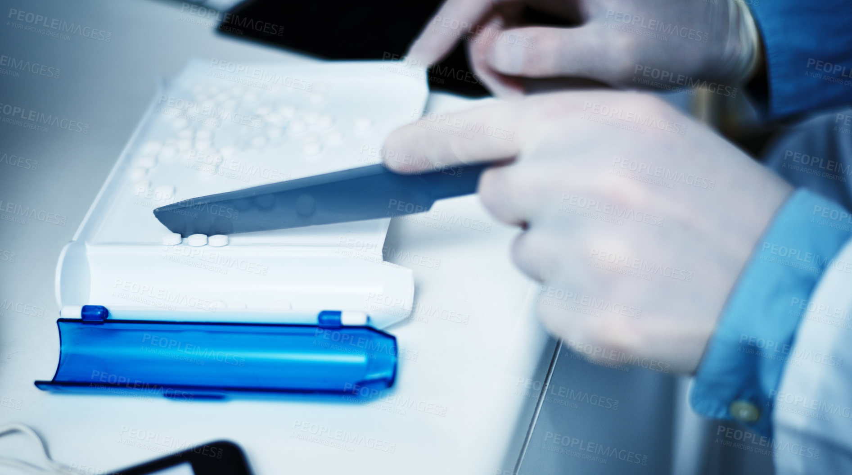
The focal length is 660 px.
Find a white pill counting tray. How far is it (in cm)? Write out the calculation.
Pixel: (230, 158)
Edge pixels: (56, 296), (427, 94)
Apparent size = sqrt((427 - 56)**2 + (296 - 94)**2) = 422 px
Physical size ~ 20.0 cm
Distance from the camera = focal length * physical size / apparent size = 660 * 20.0 / 422 = 31.3 cm
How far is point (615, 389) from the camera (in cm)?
29.3
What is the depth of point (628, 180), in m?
0.244
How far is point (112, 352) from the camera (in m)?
0.259
